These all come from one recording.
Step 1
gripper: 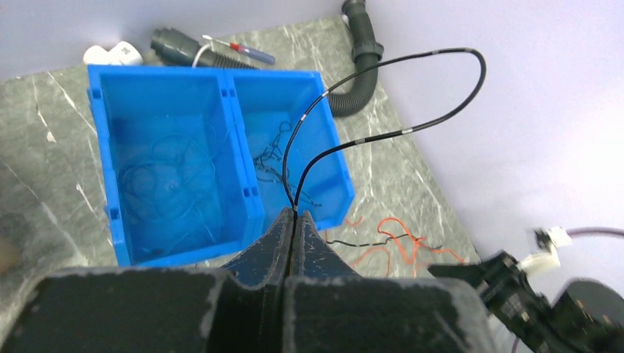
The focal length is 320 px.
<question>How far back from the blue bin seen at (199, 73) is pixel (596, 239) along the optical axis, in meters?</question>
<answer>0.153 m.</answer>
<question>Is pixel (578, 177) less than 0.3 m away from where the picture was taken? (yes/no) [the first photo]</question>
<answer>No.</answer>
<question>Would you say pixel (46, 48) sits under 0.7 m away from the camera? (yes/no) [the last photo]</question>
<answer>Yes.</answer>
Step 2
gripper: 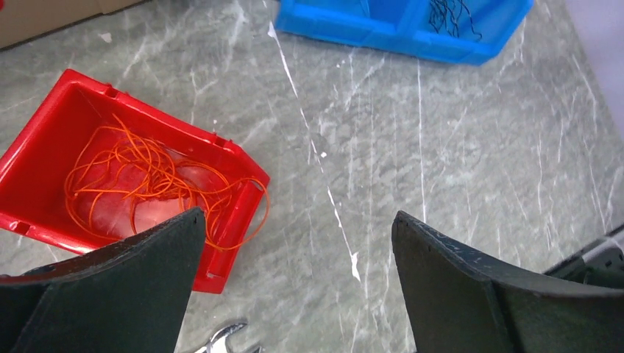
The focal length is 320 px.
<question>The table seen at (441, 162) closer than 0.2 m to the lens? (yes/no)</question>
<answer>No.</answer>
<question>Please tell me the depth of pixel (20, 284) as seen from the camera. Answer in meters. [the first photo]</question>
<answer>0.355 m.</answer>
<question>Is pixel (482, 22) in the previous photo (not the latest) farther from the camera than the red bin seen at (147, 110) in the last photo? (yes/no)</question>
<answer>Yes.</answer>
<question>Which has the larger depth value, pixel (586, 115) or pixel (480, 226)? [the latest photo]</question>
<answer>Pixel (586, 115).</answer>
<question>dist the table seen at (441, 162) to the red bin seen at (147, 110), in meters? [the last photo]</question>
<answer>0.362 m.</answer>
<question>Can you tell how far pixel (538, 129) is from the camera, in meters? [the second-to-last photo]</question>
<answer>0.552 m.</answer>
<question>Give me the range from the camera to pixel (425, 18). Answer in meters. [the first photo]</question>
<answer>0.621 m.</answer>
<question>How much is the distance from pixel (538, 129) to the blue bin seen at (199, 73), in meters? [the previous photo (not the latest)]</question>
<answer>0.563 m.</answer>
